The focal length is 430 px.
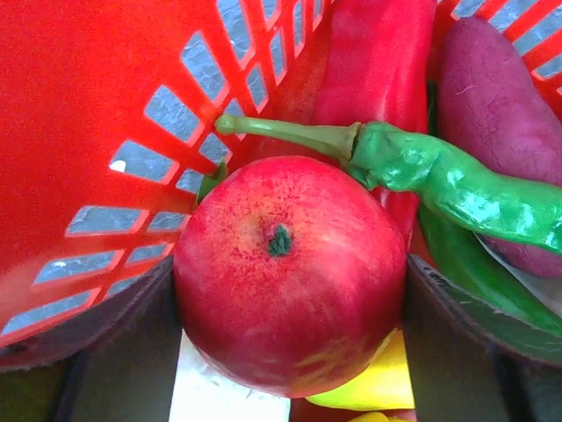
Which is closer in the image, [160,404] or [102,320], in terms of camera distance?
[102,320]

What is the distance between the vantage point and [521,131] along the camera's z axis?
0.500ft

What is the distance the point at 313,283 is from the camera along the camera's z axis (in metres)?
0.110

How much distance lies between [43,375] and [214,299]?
5.3 centimetres

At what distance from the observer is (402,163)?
0.464 feet

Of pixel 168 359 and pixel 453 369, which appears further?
pixel 168 359

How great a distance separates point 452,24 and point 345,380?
0.495ft

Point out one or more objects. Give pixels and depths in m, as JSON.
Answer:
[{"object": "green pepper", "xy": [517, 206], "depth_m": 0.139}, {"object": "purple sweet potato", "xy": [507, 112], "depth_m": 0.155}, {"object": "red chili", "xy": [378, 43], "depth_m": 0.157}, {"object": "red apple", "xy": [289, 271], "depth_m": 0.110}]

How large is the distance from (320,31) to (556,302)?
141 mm

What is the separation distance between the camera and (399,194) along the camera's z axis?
0.158 meters

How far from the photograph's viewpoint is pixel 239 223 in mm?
115

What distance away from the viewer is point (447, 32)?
178mm

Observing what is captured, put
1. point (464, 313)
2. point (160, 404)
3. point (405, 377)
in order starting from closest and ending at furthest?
point (464, 313) < point (160, 404) < point (405, 377)

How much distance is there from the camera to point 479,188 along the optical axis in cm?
13.9

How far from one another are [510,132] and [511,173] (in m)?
0.016

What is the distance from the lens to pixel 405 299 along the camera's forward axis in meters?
0.134

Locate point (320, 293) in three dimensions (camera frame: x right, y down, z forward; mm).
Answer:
(10, 21, 110)

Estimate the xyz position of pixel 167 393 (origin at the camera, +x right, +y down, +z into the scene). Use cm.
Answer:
(-3.2, 5.1, 12.1)
